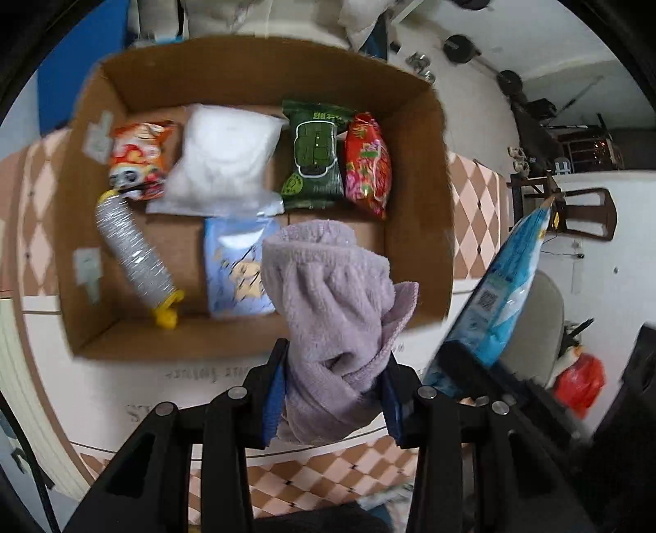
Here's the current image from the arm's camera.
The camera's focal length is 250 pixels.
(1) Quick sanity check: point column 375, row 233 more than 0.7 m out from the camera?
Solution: No.
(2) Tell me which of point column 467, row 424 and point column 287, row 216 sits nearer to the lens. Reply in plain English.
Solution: Looking at point column 467, row 424 and point column 287, row 216, the camera sits closer to point column 467, row 424.
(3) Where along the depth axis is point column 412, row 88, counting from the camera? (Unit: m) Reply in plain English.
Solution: The scene depth at point column 412, row 88 is 0.188 m.
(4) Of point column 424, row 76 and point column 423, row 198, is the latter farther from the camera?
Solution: No.
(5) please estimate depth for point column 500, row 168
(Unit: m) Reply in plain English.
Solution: From the lens, point column 500, row 168 is about 1.428 m away.
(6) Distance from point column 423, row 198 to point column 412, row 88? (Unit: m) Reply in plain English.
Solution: Going straight from point column 412, row 88 to point column 423, row 198 covers 0.119 m.
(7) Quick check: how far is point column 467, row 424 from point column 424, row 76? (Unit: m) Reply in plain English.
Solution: Measured point to point, point column 467, row 424 and point column 424, row 76 are 1.572 m apart.
